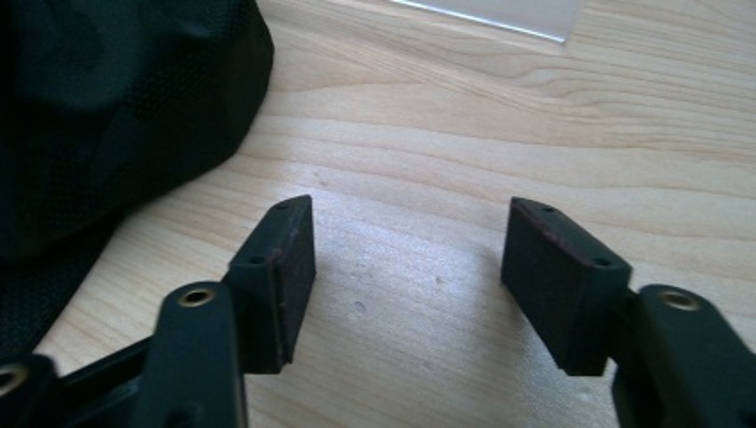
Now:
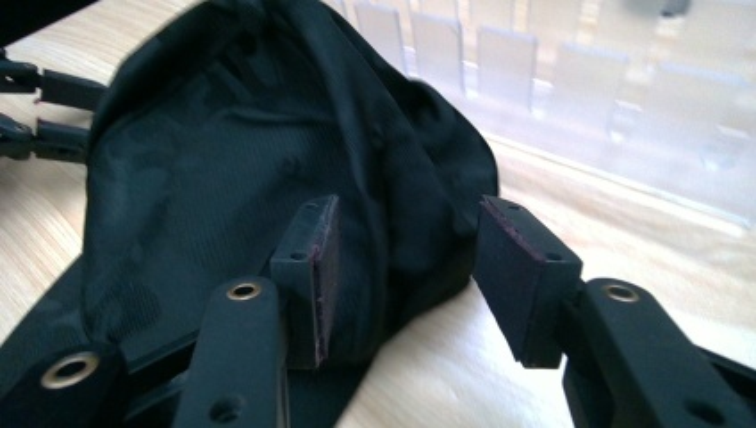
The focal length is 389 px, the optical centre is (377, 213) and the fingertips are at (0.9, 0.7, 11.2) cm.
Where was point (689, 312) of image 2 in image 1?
[508, 140]
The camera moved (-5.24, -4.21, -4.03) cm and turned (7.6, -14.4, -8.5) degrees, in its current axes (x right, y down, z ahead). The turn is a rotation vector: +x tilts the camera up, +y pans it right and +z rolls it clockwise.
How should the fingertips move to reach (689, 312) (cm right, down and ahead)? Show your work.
Match in image 1: (508, 140)
Lens distortion: small
Without the rotation = (508, 140) rotated by (-7.6, 14.4, 8.5) degrees = (634, 217)
Disparity in y = 217 - 312 = -95 px
Pixels from centre = 217 - 213 = 4 px
Depth = (focal length * move down - pixels from centre * move ahead) / disparity = (389 * (-4.21) - 4 * (-4.03)) / (-95) = (-1637.69 - (-16.12)) / (-95) = -1621.57 / (-95) = 17.1 cm
Right of the camera ~ 13.9 cm
Down from the camera ~ 4.4 cm
Offset = (right, down, depth) - fingertips = (13.9, 4.4, 17.1) - (0.9, 0.7, 11.2) = (13.0, 3.7, 5.9) cm
Would closing now pinch that exact spot? no
